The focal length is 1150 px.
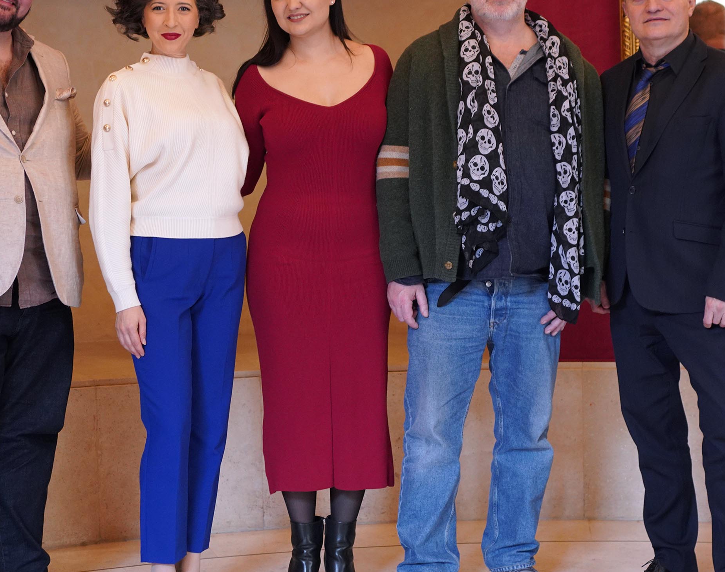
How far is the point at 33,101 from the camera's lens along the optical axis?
316cm

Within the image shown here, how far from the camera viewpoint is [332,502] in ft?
11.0

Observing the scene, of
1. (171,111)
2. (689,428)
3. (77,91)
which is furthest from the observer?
(77,91)

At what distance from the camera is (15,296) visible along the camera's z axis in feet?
10.2

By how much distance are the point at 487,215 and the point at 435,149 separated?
9.2 inches

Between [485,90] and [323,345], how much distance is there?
843 millimetres

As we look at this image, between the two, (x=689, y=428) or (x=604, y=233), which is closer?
(x=604, y=233)

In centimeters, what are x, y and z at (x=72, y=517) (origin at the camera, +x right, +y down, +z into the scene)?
(-105, 84, 415)

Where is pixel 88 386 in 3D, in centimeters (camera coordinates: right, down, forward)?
(-100, 37, 418)

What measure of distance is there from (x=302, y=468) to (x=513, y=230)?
900 mm

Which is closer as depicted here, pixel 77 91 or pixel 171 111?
pixel 171 111

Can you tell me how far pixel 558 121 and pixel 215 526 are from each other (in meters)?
2.06

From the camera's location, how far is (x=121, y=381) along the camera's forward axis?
13.8 feet

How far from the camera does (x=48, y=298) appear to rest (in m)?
3.16

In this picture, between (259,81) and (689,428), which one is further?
(689,428)

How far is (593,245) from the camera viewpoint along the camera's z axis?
10.6 ft

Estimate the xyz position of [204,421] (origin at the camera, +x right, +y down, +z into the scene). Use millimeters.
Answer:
(-442, 379, 3217)

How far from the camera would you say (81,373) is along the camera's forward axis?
4672mm

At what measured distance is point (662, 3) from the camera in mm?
3179

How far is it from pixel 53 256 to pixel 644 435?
1771 mm

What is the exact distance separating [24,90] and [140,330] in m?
0.75

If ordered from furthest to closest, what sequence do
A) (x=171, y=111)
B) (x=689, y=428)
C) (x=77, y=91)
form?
(x=77, y=91) → (x=689, y=428) → (x=171, y=111)

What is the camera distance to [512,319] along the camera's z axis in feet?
10.8
